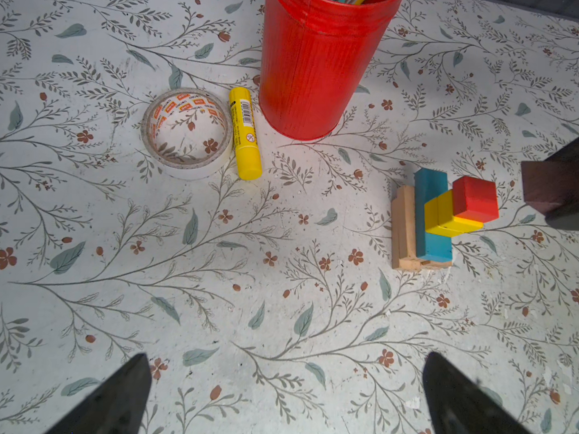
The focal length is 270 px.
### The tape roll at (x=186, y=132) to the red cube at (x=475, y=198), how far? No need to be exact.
11 inches

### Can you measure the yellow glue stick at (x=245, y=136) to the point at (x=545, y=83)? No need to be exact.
19 inches

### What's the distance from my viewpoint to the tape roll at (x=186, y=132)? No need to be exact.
12 inches

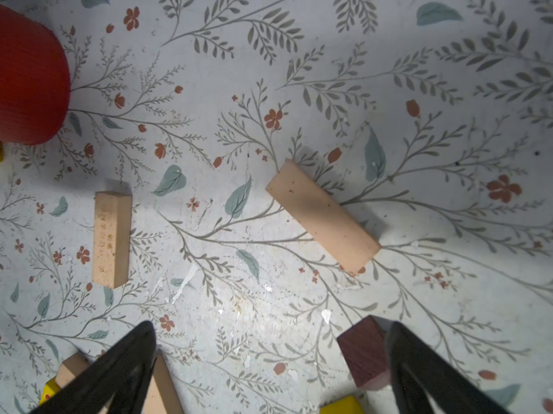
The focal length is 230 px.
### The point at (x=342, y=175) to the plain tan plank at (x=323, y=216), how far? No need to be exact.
1 inch

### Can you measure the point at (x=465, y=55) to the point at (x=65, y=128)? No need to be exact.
12 inches

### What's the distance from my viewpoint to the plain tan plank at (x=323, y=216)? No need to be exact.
6 inches

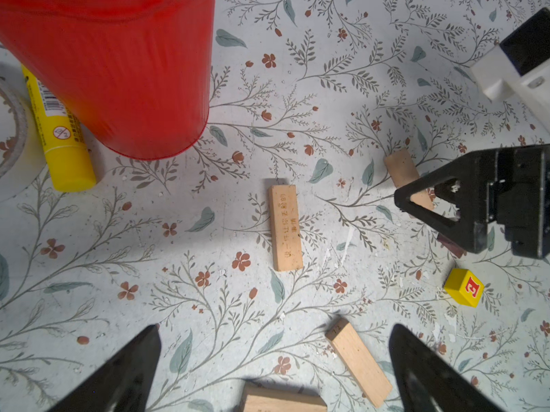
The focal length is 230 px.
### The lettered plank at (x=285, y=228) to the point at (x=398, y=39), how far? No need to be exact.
12 inches

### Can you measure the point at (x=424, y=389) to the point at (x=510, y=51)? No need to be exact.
9 inches

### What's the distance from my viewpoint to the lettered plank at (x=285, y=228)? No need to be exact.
9 inches

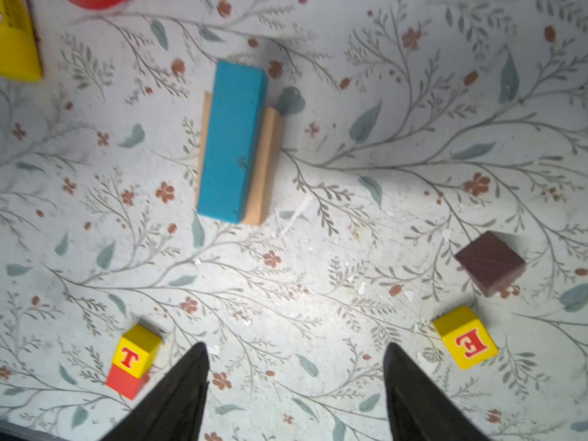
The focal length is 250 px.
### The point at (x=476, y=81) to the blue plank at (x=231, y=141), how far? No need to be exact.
7 inches

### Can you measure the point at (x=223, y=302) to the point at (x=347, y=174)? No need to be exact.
6 inches

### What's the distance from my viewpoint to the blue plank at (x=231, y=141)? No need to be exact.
6 inches

